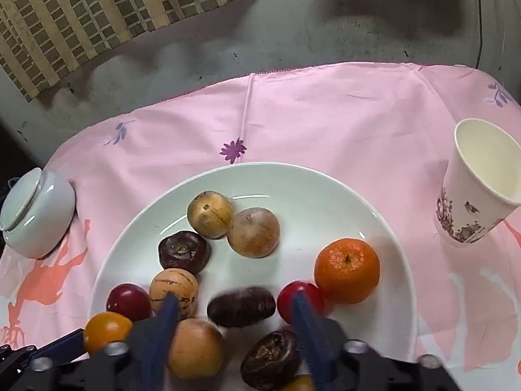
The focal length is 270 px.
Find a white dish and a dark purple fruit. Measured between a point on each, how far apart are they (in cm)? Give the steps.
White dish: at (317, 210), depth ≈ 20.4 cm
Dark purple fruit: at (183, 250), depth ≈ 21.4 cm
Difference across the image ≈ 11.3 cm
Depth difference = 21.4 - 20.4 = 1.0 cm
Distance = sqrt(difference across the image^2 + depth difference^2) = sqrt(11.3^2 + 1.0^2) = 11.3 cm
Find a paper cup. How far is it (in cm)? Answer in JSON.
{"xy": [463, 202], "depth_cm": 12.7}
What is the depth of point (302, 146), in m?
0.255
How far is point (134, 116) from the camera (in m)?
0.404
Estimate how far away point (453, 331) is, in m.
0.133
